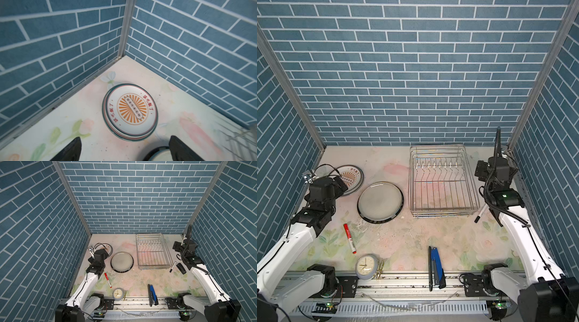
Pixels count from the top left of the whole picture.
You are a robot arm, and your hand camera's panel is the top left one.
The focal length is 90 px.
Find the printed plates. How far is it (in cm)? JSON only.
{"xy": [129, 110], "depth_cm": 30.5}
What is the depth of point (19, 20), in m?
0.180
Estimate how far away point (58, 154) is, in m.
0.078
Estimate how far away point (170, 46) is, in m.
0.423
